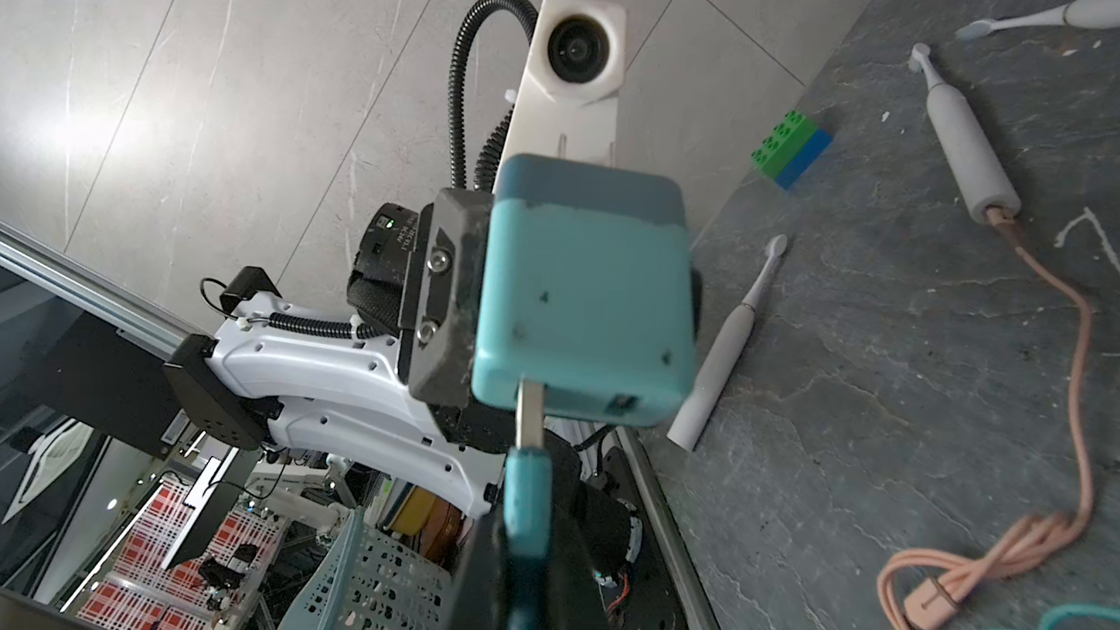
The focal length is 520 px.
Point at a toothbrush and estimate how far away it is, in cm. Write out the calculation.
Pixel: (735, 324)
Endpoints: (678, 445), (784, 235)
Span in pixels = sqrt((784 - 678)**2 + (445 - 235)**2) = 235 px
Physical span ~ 21.1 cm
Distance = focal length * physical span / span in pixels = 520 * 21.1 / 235 = 46.7 cm
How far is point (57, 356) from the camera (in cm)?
75.7
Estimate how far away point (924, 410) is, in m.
0.314
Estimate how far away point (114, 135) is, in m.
0.651
